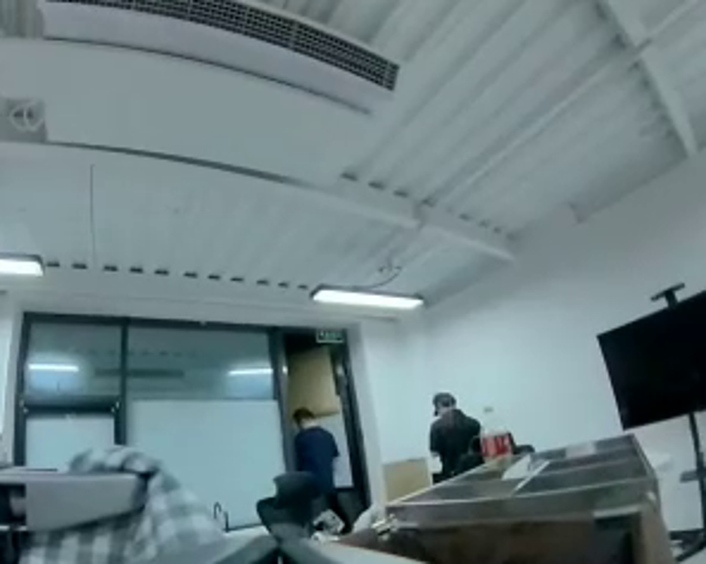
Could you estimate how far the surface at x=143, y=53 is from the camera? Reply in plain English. About 1.13 m from the camera.
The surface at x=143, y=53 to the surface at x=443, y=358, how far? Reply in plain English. About 3.93 m apart.
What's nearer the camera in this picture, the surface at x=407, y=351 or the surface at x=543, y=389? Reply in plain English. The surface at x=543, y=389 is nearer the lens.
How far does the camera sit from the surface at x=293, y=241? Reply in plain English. About 3.07 m from the camera.
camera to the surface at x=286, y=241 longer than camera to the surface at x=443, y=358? No.
